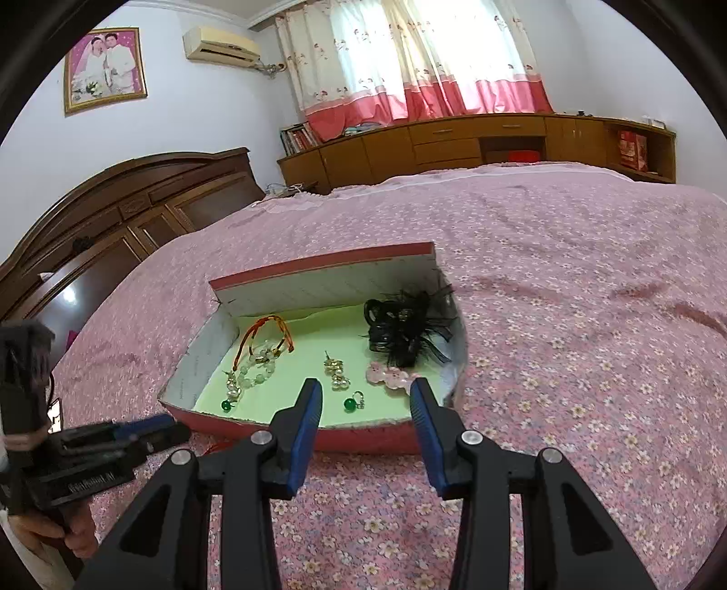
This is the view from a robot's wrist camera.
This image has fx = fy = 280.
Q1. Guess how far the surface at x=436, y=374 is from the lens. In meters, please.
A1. about 0.225 m

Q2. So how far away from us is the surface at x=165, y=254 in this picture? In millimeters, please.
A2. about 705 mm

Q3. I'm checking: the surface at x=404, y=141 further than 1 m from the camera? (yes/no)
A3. yes

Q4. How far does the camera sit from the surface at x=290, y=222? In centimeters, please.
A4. about 72.2 cm

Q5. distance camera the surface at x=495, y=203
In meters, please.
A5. about 0.434 m

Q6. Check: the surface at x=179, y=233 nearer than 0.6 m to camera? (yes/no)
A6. no

